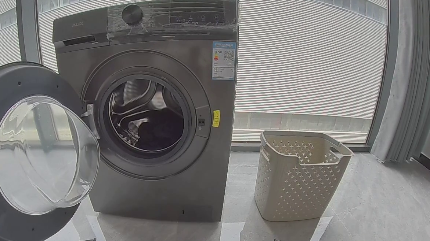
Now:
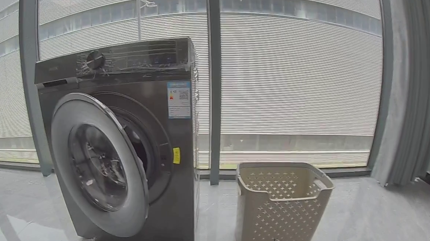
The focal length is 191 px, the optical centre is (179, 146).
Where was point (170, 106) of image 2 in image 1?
[214, 67]
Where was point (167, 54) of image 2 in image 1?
[214, 13]
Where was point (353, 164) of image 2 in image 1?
[351, 141]
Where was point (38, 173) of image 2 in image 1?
[38, 151]
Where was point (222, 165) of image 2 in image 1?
[232, 138]
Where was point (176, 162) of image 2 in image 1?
[214, 125]
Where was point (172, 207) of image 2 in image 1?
[205, 173]
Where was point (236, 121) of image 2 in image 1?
[248, 94]
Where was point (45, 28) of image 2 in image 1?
out of view
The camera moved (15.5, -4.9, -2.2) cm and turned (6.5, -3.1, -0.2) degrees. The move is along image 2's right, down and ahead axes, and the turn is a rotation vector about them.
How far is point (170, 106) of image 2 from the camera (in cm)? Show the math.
In image 1: (214, 67)
Lens distortion: too large to triangulate
Depth ≈ 56.0 cm
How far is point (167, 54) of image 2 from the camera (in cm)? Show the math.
In image 1: (214, 13)
Lens distortion: too large to triangulate
Depth ≈ 50.7 cm
